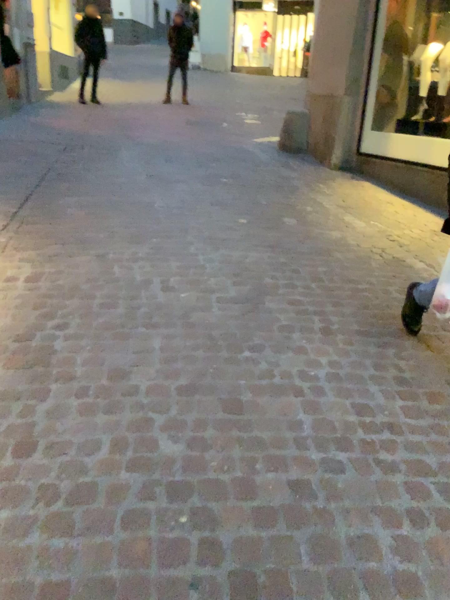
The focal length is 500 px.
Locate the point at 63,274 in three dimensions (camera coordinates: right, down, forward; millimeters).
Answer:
(-963, -115, 2986)

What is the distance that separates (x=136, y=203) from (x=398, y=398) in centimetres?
286

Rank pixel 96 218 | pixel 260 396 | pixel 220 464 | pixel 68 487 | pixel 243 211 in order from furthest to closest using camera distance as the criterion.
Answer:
pixel 243 211 > pixel 96 218 > pixel 260 396 > pixel 220 464 > pixel 68 487

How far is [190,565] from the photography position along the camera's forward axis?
1.33 meters

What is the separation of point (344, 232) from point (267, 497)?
2965mm

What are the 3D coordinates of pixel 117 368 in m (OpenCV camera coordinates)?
(-0.46, 0.32, 2.15)

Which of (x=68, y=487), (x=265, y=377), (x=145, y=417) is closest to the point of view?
(x=68, y=487)

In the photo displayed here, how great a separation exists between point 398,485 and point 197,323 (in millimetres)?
1240

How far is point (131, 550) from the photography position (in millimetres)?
1354

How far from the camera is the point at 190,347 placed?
2348 millimetres

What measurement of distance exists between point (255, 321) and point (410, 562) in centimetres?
142

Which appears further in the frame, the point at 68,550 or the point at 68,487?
the point at 68,487

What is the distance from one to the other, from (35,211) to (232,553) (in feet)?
11.1

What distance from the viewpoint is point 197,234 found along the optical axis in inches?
146

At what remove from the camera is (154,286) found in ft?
9.53

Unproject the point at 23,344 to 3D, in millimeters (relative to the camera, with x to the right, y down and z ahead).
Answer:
(-919, 234, 2285)

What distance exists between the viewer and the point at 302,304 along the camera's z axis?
9.46 ft

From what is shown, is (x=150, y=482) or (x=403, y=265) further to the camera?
(x=403, y=265)

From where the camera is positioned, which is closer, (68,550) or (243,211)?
(68,550)

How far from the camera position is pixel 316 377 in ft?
7.29

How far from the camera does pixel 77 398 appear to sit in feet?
6.39

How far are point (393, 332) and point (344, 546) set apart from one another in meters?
1.49

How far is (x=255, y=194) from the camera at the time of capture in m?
4.82
